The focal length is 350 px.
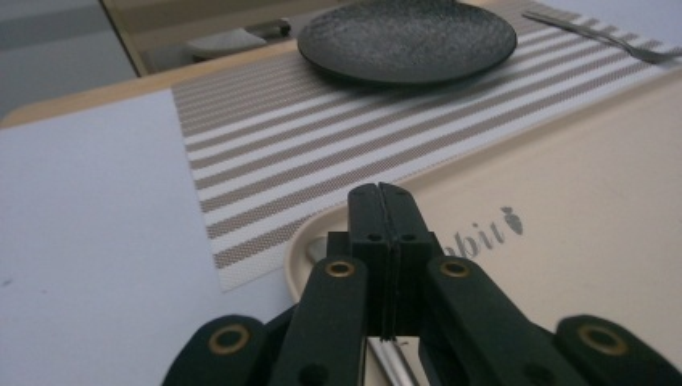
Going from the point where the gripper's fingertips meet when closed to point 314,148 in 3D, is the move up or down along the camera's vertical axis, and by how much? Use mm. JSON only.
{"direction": "up", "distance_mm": 39}

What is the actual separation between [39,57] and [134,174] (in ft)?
3.912

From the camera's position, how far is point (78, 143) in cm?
27.7

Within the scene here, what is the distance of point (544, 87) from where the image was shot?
0.966 feet

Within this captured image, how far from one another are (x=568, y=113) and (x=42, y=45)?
1.382 m

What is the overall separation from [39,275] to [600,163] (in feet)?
1.104

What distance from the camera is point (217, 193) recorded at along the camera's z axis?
22.5 centimetres

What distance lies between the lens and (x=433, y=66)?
0.311m

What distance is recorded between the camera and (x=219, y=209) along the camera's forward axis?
0.214 metres

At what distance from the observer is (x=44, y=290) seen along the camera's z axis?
18.1cm

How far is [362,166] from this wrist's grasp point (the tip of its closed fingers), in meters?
0.124

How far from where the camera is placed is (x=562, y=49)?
0.346 metres

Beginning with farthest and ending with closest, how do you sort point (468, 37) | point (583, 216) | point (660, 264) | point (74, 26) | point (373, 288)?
point (74, 26), point (468, 37), point (583, 216), point (660, 264), point (373, 288)

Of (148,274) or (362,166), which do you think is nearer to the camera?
(148,274)

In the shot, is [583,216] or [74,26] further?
[74,26]

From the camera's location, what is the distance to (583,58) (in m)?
0.328

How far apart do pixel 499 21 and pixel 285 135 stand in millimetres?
251

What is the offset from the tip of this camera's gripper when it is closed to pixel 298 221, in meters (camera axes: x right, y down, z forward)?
(-0.035, 0.009, 0.091)

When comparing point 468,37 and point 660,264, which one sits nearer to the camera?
point 660,264

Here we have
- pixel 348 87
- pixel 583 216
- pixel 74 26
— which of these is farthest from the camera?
pixel 74 26

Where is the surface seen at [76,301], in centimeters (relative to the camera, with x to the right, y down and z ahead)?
(-13.4, 5.5, 17.5)

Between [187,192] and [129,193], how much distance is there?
4.0 centimetres

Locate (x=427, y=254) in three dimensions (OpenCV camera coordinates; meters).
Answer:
(0.018, 0.013, 0.074)

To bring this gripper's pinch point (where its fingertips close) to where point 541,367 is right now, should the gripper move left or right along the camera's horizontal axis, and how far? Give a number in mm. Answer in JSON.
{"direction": "right", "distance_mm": 17}

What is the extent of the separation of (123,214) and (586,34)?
0.458 m

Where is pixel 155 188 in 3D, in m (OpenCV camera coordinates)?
(-0.124, -0.002, 0.232)

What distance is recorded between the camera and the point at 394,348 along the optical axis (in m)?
0.141
